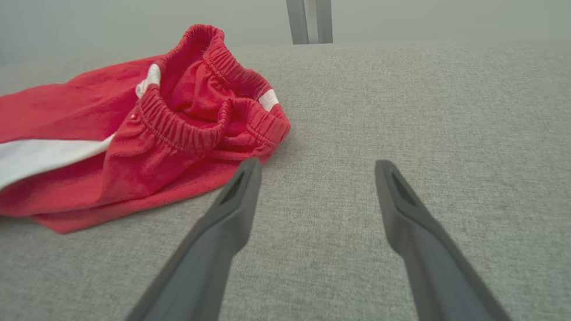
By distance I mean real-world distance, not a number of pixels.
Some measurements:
A straight line from pixel (111, 26) to pixel (28, 62) would be 31.7 cm long.
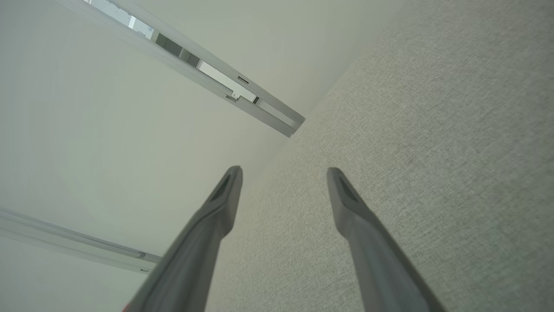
A straight line from pixel (169, 96) to pixel (449, 72) would be 69.6 cm long.
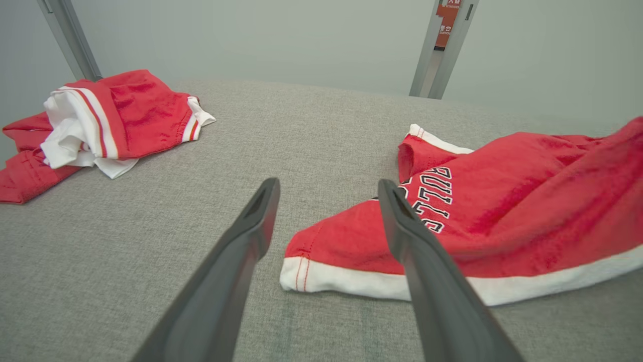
A straight line from pixel (406, 133) to pixel (161, 221) would be 26.9 cm long.
